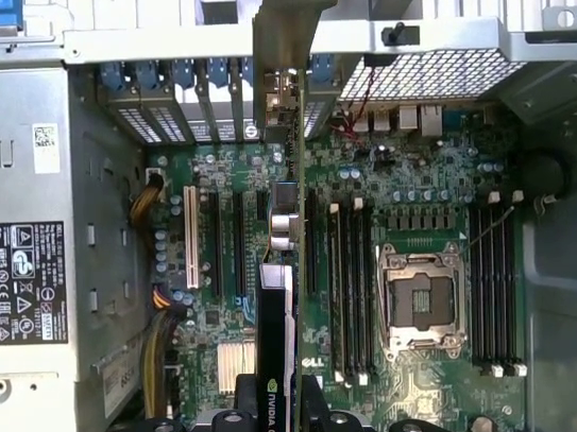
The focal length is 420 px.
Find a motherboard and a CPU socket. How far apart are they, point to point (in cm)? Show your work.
Motherboard: pixel (408, 209), depth ≈ 36.1 cm
CPU socket: pixel (422, 301), depth ≈ 36.3 cm
Offset in the image plane ≈ 8.1 cm
Depth offset = 36.3 − 36.1 = 0.2 cm
Straight-line distance = √(offset in the image plane² + depth offset²) = √(8.1² + 0.2²) = 8.1 cm
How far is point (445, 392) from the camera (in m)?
0.364
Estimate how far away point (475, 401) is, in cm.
36.5
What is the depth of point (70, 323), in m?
0.221
